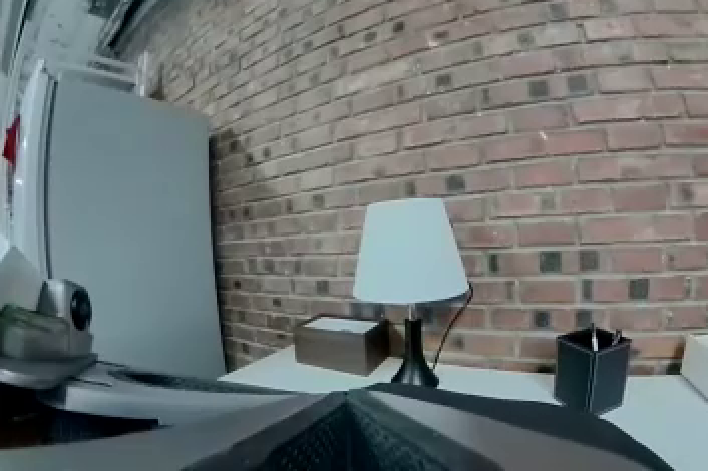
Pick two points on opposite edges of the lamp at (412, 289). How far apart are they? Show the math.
Actual span ≈ 16.7 cm
Edge pixels: (356, 280), (451, 296)
Apparent span = sqrt((451 - 356)^2 + (296 - 280)^2) = 96 px
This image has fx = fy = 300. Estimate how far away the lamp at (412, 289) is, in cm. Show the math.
Distance from the camera = focal length * actual span / apparent span = 300 * 16.7 / 96 = 52.2 cm
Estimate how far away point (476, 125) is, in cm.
60.6
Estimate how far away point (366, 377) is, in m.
0.63
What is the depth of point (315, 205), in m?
0.84
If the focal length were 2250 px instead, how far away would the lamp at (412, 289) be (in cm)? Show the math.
Distance from the camera = focal length * actual span / apparent span = 2250 * 16.7 / 96 = 391.4 cm
